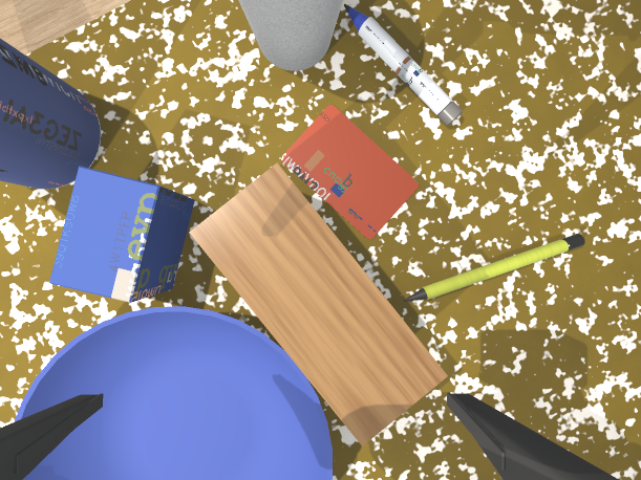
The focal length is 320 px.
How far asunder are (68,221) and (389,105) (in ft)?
0.690

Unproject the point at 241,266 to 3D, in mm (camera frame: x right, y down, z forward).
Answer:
(-40, 14, 160)

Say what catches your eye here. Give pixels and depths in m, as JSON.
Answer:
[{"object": "block", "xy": [319, 304], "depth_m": 0.161}, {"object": "pen", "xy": [498, 267], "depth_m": 0.220}, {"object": "bowl", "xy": [182, 412], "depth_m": 0.214}, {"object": "card", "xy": [349, 172], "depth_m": 0.226}, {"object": "marker", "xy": [405, 66], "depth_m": 0.217}, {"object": "box", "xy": [121, 237], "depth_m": 0.166}]

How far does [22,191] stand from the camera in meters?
0.216

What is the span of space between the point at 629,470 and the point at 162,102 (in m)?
0.425

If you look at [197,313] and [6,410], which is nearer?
[197,313]

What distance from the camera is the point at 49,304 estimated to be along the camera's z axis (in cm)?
21.6

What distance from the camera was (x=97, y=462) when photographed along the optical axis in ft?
0.672

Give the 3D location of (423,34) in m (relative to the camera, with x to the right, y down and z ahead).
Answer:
(0.073, -0.147, 0.230)

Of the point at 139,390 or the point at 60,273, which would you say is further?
the point at 139,390

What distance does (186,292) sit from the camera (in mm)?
220

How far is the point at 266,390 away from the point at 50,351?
0.152 m

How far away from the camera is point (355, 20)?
220 millimetres

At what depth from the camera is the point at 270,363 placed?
0.660 feet

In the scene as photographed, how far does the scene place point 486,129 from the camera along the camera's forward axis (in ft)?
0.758

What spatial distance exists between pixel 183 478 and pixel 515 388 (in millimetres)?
241

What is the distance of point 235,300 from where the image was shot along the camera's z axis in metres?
0.221
